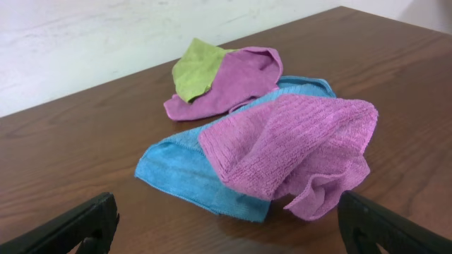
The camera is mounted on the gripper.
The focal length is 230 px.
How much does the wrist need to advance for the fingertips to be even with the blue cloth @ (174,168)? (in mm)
Close to 183 millimeters.

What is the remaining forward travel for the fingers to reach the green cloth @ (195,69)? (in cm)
37.2 centimeters ahead.

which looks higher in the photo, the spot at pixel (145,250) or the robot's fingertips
The robot's fingertips are higher in the photo.

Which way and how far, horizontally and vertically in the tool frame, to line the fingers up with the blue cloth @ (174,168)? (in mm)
Shift 67 millimeters to the left and 108 millimeters down.

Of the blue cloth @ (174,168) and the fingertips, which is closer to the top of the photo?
The blue cloth @ (174,168) is nearer the top of the photo than the fingertips.

